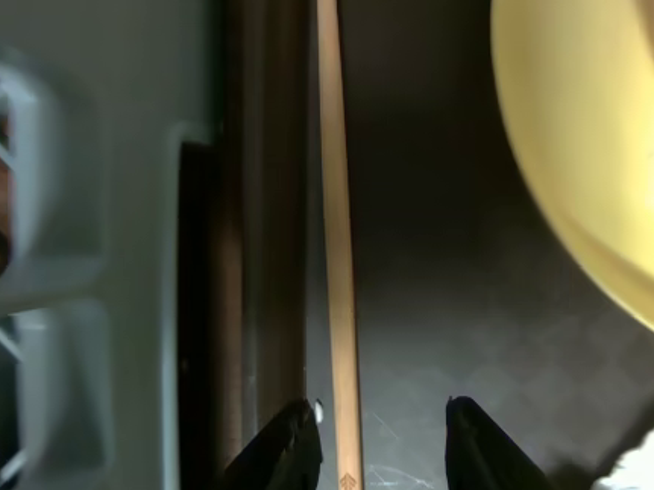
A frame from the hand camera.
sensor-to-chopstick at (336,204) distance = 14.4 centimetres
sensor-to-point at (59,65) distance = 8.7 centimetres
sensor-to-point at (572,329) distance = 13.7 centimetres
